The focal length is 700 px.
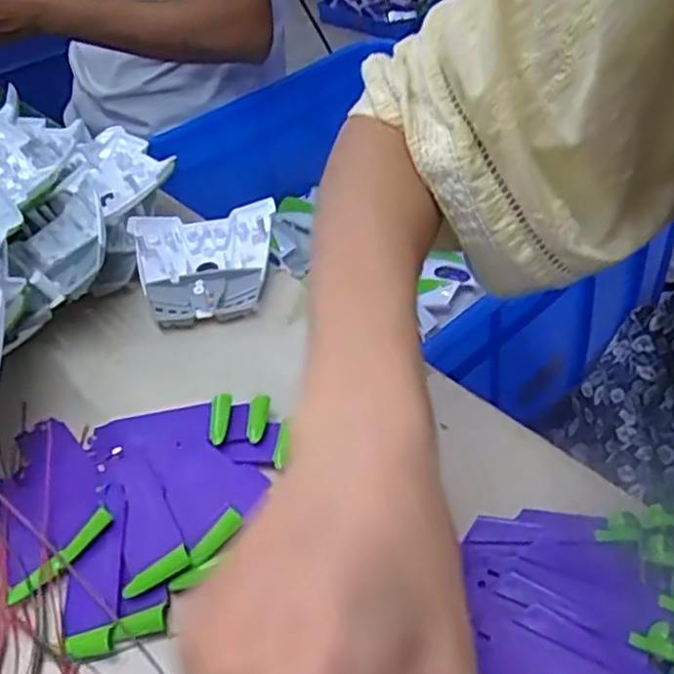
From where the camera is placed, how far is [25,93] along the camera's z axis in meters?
0.963

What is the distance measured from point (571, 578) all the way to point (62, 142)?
48.1 cm

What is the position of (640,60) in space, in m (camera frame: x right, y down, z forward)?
(0.108, -0.099, 0.248)

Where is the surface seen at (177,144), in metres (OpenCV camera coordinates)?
(-0.180, -0.218, 0.789)

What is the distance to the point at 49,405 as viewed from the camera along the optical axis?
409 millimetres

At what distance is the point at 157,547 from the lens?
31.2cm

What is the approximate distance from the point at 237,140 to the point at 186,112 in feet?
0.302

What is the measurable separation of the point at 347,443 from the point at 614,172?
0.164 meters

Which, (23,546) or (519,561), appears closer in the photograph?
(519,561)

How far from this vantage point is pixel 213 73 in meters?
0.844

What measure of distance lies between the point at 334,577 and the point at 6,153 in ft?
1.365

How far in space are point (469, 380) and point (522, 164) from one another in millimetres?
273

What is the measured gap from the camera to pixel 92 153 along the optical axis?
0.539 metres

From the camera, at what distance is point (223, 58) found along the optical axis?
31.28 inches

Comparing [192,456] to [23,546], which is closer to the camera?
[23,546]

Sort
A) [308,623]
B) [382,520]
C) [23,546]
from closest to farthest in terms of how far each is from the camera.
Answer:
[308,623] < [382,520] < [23,546]

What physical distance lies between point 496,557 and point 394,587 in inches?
4.60

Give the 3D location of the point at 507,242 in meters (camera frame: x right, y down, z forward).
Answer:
(0.081, -0.045, 0.332)

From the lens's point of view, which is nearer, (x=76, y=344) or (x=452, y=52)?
(x=452, y=52)

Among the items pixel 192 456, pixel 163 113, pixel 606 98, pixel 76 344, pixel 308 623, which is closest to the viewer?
pixel 308 623

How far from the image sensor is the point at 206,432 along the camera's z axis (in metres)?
0.365

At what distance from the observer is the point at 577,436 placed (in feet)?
1.601

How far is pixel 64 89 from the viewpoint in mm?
1001
